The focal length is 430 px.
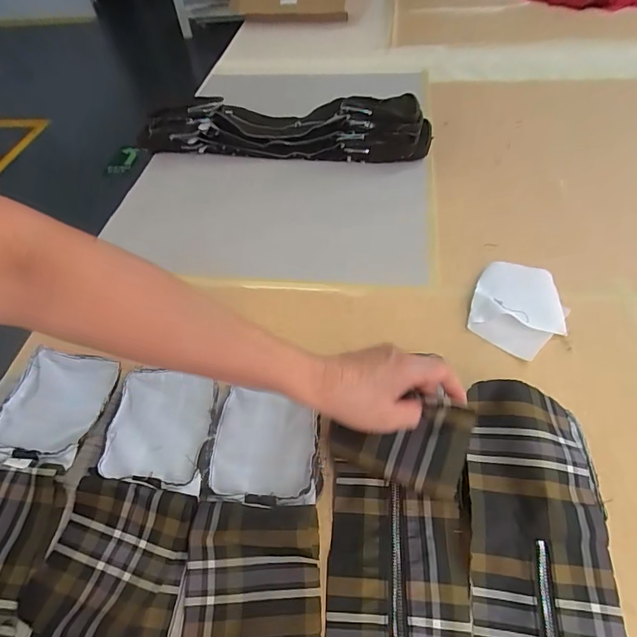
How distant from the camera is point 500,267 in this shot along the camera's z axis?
57.3 centimetres

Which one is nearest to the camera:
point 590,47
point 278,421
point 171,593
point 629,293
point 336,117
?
point 171,593

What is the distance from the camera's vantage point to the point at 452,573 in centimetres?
37.4

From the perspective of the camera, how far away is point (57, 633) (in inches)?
14.05

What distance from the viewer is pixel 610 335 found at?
53.1cm

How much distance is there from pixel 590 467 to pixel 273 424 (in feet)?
1.015

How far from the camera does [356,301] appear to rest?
0.591 m

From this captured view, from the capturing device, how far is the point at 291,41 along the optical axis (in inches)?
41.92

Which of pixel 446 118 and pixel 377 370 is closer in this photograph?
pixel 377 370

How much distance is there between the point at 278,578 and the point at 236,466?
109mm

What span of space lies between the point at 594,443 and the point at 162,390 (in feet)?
1.543

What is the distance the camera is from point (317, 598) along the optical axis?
1.198 feet

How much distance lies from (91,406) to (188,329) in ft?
0.805

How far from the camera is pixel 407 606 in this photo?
1.182 feet

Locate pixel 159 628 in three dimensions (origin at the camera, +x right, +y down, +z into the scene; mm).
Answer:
(-135, 263, 365)

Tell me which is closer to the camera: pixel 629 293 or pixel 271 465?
pixel 271 465

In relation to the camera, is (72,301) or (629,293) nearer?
(72,301)

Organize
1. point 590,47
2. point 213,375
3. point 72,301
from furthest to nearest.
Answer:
point 590,47
point 213,375
point 72,301

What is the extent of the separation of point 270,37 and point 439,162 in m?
0.602

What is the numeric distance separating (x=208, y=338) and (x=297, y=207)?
57.1 cm

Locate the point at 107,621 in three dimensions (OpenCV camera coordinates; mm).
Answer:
(-176, 253, 359)

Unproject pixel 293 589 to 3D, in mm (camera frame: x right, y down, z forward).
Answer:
(-21, 233, 370)

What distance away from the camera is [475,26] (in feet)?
3.473
